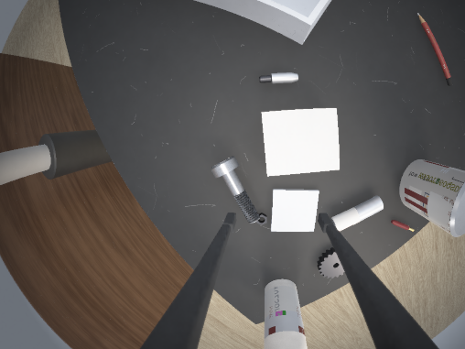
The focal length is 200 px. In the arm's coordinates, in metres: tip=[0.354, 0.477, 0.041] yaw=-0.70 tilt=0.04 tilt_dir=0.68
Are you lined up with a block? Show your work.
Block: pixel (301, 141)
Going straight down, the gripper lands at: (272, 184)
Error right in the picture ≈ 0.027 m
Error up in the picture ≈ 0.054 m
Picture right, in the arm's axes = (cos(yaw), sin(yaw)) = (cos(-0.70), sin(-0.70)) = (0.765, -0.644)
Picture up, in the arm's axes = (-sin(yaw), cos(yaw)) = (0.644, 0.765)
Move = error right × picture right + error up × picture up = 0.027 × (0.765, -0.644) + 0.054 × (0.644, 0.765) = (0.055, 0.024) m
Goal = tip + move = (0.354, 0.477) + (0.055, 0.024) = (0.409, 0.501) m
Distance to move = √(0.055² + 0.024²) = 0.060 m
Lined up (within 0.02 m)? 0.060 ≥ 0.02, so no
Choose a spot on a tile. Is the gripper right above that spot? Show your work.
Tile: pixel (294, 210)
Going straight down, the gripper lands at: (272, 184)
Error right in the picture ≈ 0.027 m
Error up in the picture ≈ -0.031 m
Picture right, in the arm's axes = (cos(yaw), sin(yaw)) = (cos(-0.70), sin(-0.70)) = (0.765, -0.644)
Picture up, in the arm's axes = (-sin(yaw), cos(yaw)) = (0.644, 0.765)
Move = error right × picture right + error up × picture up = 0.027 × (0.765, -0.644) + (-0.031) × (0.644, 0.765) = (0.001, -0.041) m
Goal = tip + move = (0.354, 0.477) + (0.001, -0.041) = (0.355, 0.436) m
Distance to move = √(0.001² + (-0.041)²) = 0.041 m
Lined up (within 0.02 m)? 0.041 ≥ 0.02, so no
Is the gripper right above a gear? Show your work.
Gear: pixel (329, 264)
Going straight down, the gripper lands at: (272, 184)
Error right in the picture ≈ 0.083 m
Error up in the picture ≈ -0.114 m
Picture right, in the arm's axes = (cos(yaw), sin(yaw)) = (cos(-0.70), sin(-0.70)) = (0.765, -0.644)
Picture up, in the arm's axes = (-sin(yaw), cos(yaw)) = (0.644, 0.765)
Move = error right × picture right + error up × picture up = 0.083 × (0.765, -0.644) + (-0.114) × (0.644, 0.765) = (-0.010, -0.141) m
Goal = tip + move = (0.354, 0.477) + (-0.010, -0.141) = (0.344, 0.336) m
Distance to move = √((-0.010)² + (-0.141)²) = 0.141 m
Lined up (within 0.02 m)? 0.141 ≥ 0.02, so no
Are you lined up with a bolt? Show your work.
Bolt: pixel (236, 187)
Going straight down, the gripper lands at: (272, 184)
Error right in the picture ≈ -0.040 m
Error up in the picture ≈ 0.003 m
Picture right, in the arm's axes = (cos(yaw), sin(yaw)) = (cos(-0.70), sin(-0.70)) = (0.765, -0.644)
Picture up, in the arm's axes = (-sin(yaw), cos(yaw)) = (0.644, 0.765)
Move = error right × picture right + error up × picture up = -0.040 × (0.765, -0.644) + 0.003 × (0.644, 0.765) = (-0.029, 0.028) m
Goal = tip + move = (0.354, 0.477) + (-0.029, 0.028) = (0.325, 0.505) m
Distance to move = √((-0.029)² + 0.028²) = 0.040 m
Lined up (within 0.02 m)? 0.040 ≥ 0.02, so no
